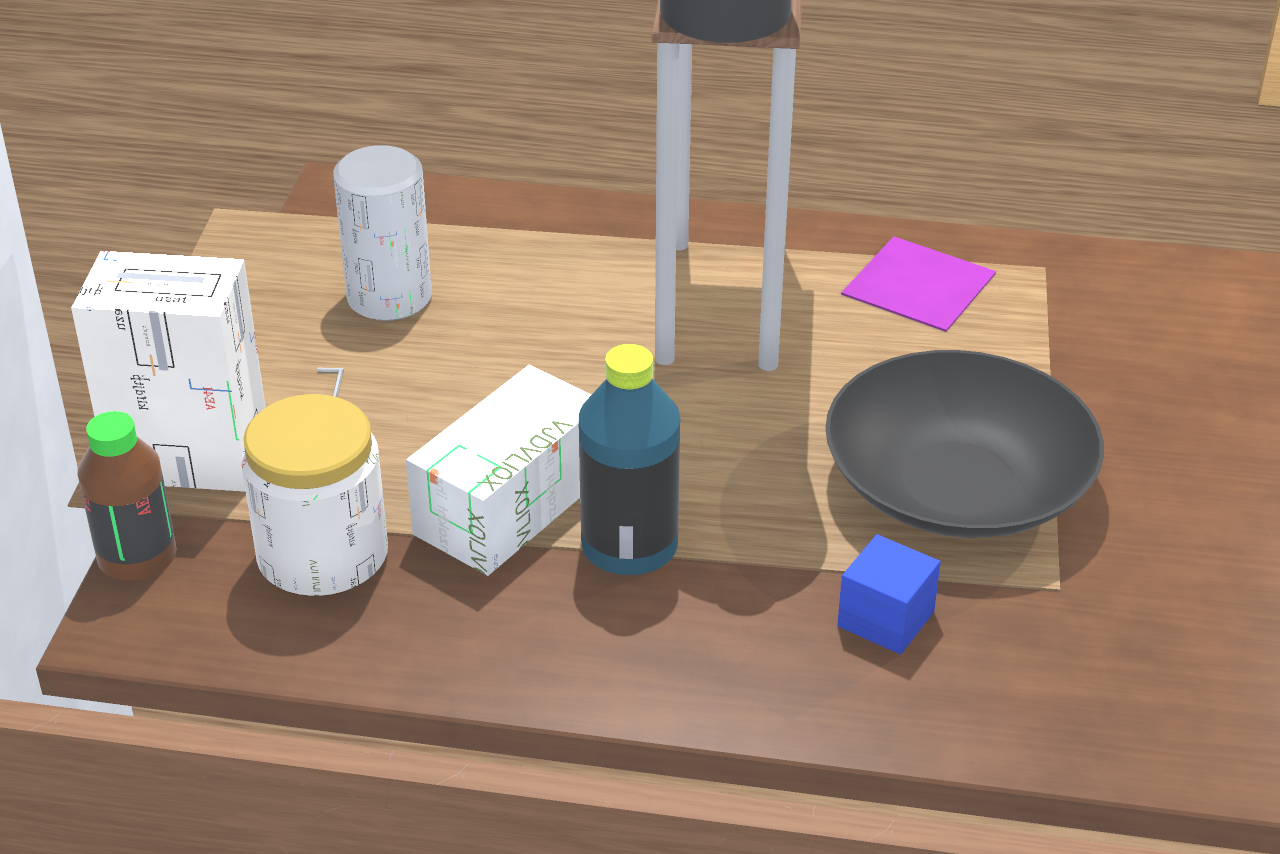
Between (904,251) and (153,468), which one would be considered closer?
(153,468)

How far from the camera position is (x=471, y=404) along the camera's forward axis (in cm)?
153.9

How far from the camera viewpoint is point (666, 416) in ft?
4.397

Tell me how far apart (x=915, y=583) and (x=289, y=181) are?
6.940 ft

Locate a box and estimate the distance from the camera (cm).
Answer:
(174,358), 139.2 cm

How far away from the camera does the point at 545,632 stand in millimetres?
1362

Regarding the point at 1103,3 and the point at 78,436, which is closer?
the point at 78,436

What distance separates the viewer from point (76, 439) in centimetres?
278.3

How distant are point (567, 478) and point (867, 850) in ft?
1.364

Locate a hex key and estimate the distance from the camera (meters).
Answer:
(338, 379), 1.556 meters

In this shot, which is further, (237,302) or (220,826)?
(237,302)

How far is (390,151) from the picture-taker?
1576mm

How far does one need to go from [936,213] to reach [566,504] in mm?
1859

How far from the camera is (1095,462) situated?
142.9cm

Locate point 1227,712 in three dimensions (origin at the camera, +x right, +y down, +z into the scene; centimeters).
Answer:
(36.7, 17.8, 131.0)

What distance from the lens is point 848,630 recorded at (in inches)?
53.63

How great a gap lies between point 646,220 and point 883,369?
305 millimetres

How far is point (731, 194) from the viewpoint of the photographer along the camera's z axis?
10.614 feet

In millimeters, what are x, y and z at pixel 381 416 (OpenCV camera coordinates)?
(-188, -8, 1528)
